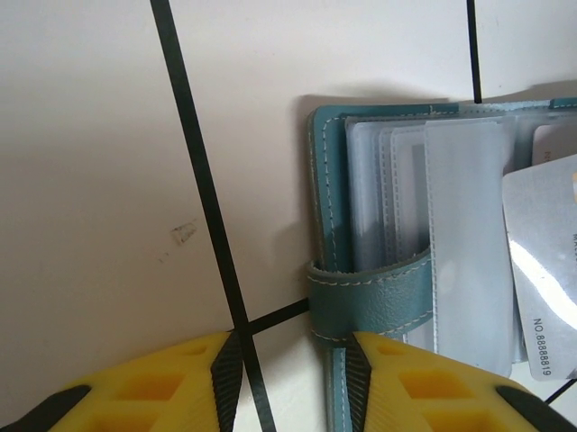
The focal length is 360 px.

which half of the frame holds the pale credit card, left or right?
right
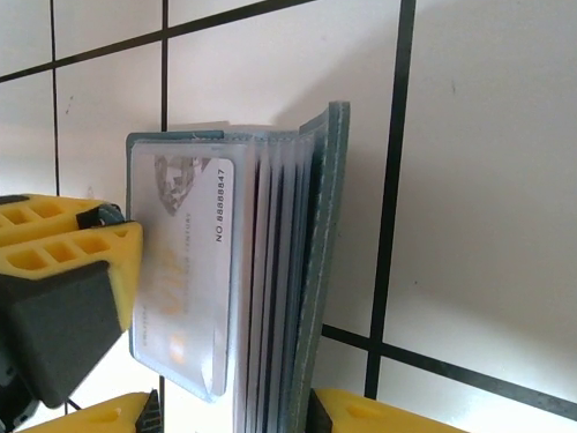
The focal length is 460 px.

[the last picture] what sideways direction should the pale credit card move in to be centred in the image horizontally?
right
